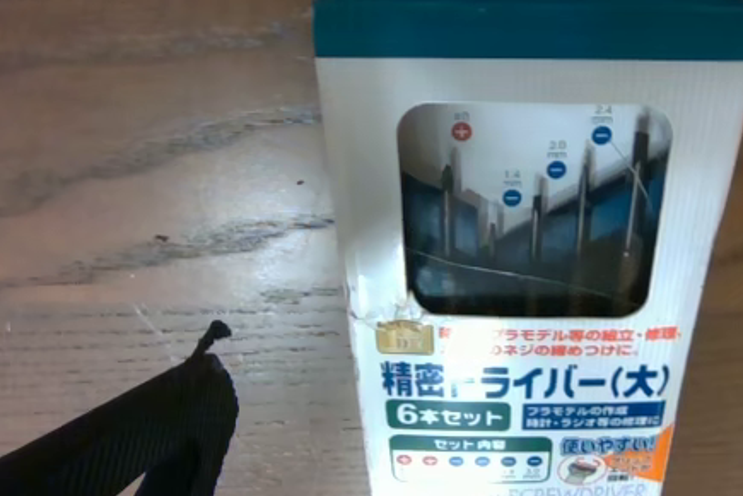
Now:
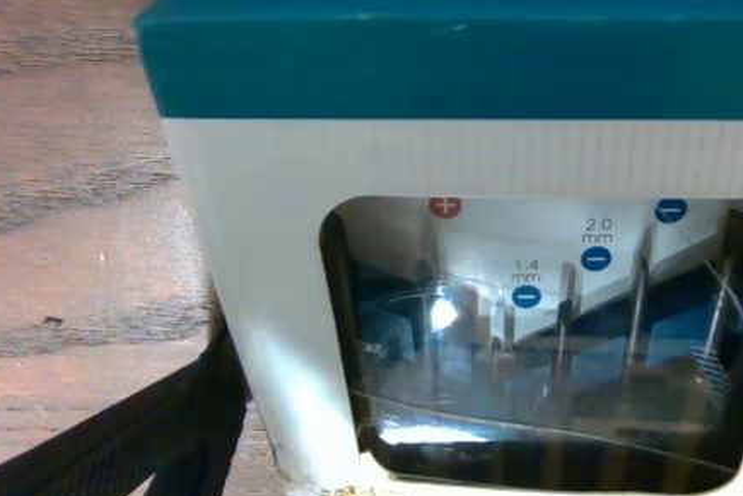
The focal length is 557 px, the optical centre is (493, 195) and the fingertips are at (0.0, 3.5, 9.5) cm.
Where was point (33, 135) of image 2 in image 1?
[171, 101]
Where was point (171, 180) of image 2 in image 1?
[257, 129]
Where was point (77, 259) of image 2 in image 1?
[185, 190]
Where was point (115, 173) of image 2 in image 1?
[220, 125]
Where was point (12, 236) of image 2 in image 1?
[144, 174]
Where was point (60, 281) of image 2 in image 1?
[171, 207]
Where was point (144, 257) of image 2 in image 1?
[232, 187]
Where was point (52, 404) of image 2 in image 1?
[150, 309]
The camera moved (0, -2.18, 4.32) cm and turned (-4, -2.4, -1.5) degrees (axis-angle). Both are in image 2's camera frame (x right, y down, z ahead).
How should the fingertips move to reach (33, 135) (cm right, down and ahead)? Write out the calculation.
Same point in image 1: (171, 101)
Lens distortion: small
Without the rotation = (171, 101) rotated by (4, 2.4, 1.5) degrees = (200, 55)
Disparity in x = 200 − 33 = 167 px
Pixels from centre = 200 − 493 = -293 px
Depth = (focal length × move right − pixels from centre × move ahead) ÷ disparity = (557 × 0 − (-293) × 4.32) ÷ 167 = (0 − (-1265.76)) ÷ 167 = 1265.76 ÷ 167 = 7.6 cm
Right of the camera = (x − centre x) × depth ÷ focal length = (33 − 493) × 7.6 ÷ 557 = -6.3 cm
Down from the camera = (y − centre y) × depth ÷ focal length = (135 − 195) × 7.6 ÷ 557 = -0.8 cm
From the fingertips = (right, down, depth) − fingertips = (-6.3, -0.8, 7.6) − (0.0, 3.5, 9.5) = (-6.3, -4.3, -1.9) cm
Between the fingers? no
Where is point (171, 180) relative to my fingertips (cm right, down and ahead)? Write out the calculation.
Same point in image 1: (257, 129)
Lens distortion: small
Without the rotation = (257, 129) rotated by (4, 2.4, 1.5) degrees = (284, 85)
Disparity in x = 284 − 171 = 113 px
Pixels from centre = 284 − 493 = -209 px
Depth = (focal length × move right − pixels from centre × move ahead) ÷ disparity = (557 × 0 − (-209) × 4.32) ÷ 113 = (0 − (-902.88)) ÷ 113 = 902.88 ÷ 113 = 8.0 cm
Right of the camera = (x − centre x) × depth ÷ focal length = (171 − 493) × 8.0 ÷ 557 = -4.6 cm
Down from the camera = (y − centre y) × depth ÷ focal length = (180 − 195) × 8.0 ÷ 557 = -0.2 cm
From the fingertips = (right, down, depth) − fingertips = (-4.6, -0.2, 8.0) − (0.0, 3.5, 9.5) = (-4.6, -3.7, -1.5) cm
Between the fingers? no
